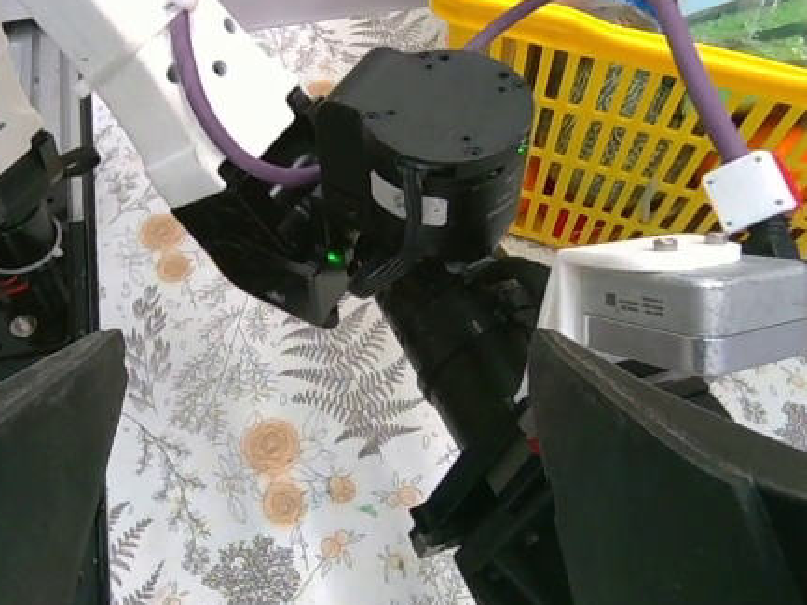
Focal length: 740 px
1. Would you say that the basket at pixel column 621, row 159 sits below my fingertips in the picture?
No.
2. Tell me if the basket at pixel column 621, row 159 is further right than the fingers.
Yes.
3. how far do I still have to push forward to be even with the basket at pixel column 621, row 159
11.2 inches in the pointing direction.
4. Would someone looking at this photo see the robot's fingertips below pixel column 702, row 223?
Yes.
